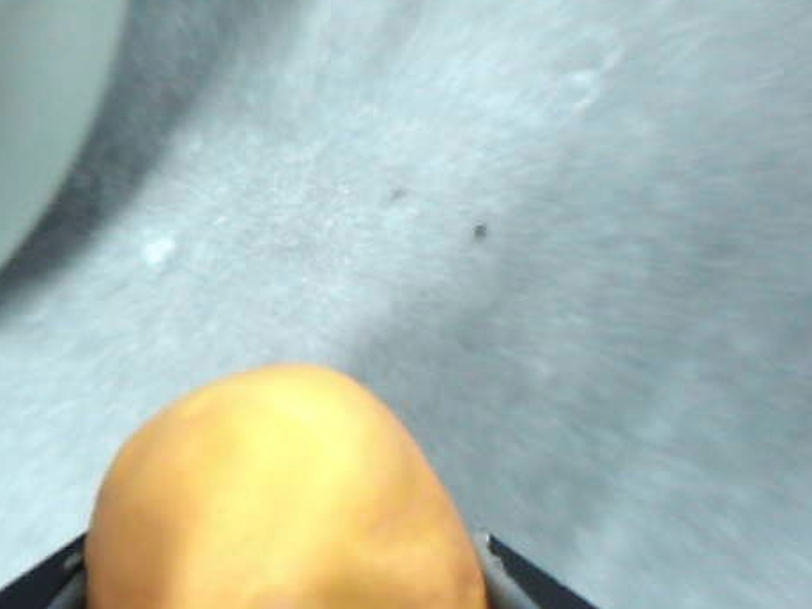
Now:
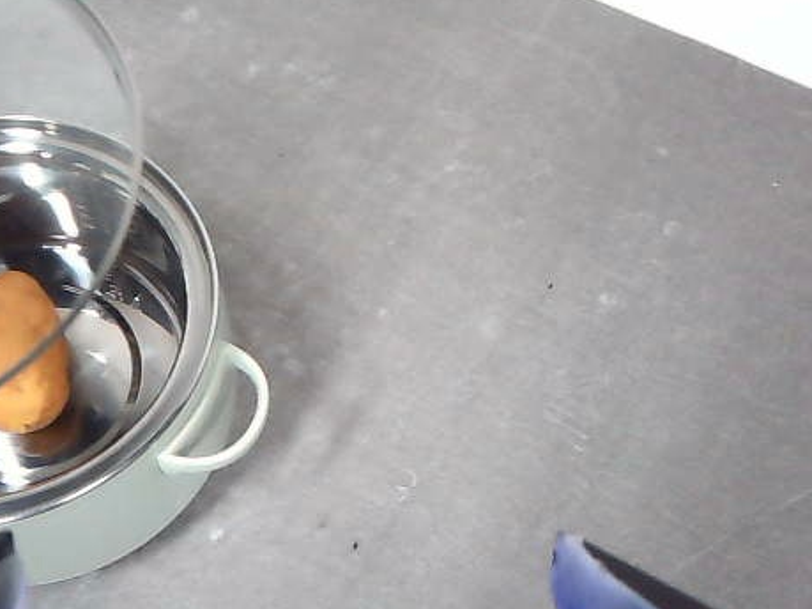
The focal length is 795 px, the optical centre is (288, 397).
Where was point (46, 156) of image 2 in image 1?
out of view
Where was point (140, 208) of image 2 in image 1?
out of view
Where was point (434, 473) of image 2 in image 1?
[652, 34]
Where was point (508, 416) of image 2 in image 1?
out of view
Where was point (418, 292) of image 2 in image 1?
out of view
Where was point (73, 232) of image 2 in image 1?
out of view
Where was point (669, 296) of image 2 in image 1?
out of view
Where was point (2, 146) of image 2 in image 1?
out of view
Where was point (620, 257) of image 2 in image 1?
out of view
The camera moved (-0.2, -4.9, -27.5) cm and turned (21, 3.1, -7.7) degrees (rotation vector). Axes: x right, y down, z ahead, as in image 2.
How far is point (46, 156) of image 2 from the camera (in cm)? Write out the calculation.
In image 1: out of view, so can't triangulate
Depth ≈ 44.5 cm
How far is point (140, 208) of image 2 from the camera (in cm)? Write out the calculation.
In image 1: out of view, so can't triangulate
Depth ≈ 43.9 cm
